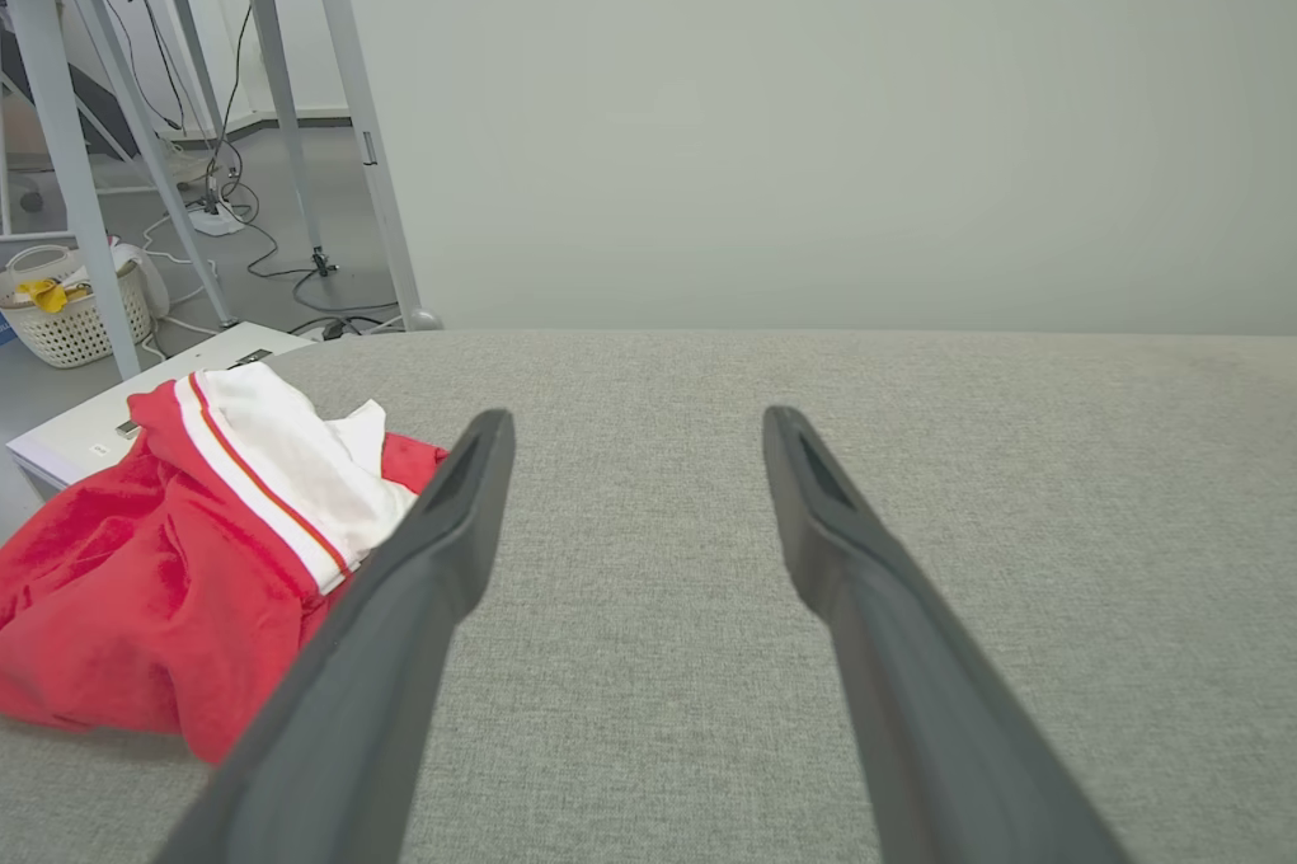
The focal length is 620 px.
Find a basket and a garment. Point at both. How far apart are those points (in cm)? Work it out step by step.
Basket: at (64, 334), depth ≈ 100.4 cm
Garment: at (132, 620), depth ≈ 18.4 cm
Gap in the image plane ≈ 78.5 cm
Depth gap = 100.4 - 18.4 = 82.0 cm
Distance = √(gap in the image plane² + depth gap²) = √(78.5² + 82.0²) = 113.5 cm
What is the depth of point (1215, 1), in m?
0.45
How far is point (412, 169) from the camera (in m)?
0.61
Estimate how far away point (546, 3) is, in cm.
51.4
